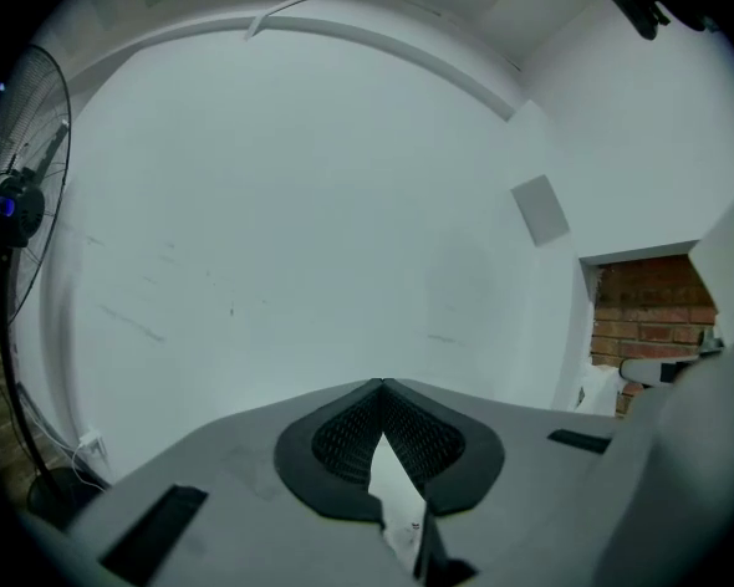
Roughly how far is the spot at pixel column 477, row 361 from the spot at pixel column 259, row 138 in the actual scene?
79.1 cm
Work out how far the spot at pixel column 536, row 399 is from the camera's viewpoint.
40.9 cm
Which one's nearer, the spot at pixel column 503, row 276 or the spot at pixel column 259, row 174?
the spot at pixel column 259, row 174
Depth reading at the spot at pixel column 207, row 269?
31.7 cm
Looking at this photo, would you say the spot at pixel column 477, row 361 is nearer to the camera than the spot at pixel column 241, row 224? (Y/N)
N
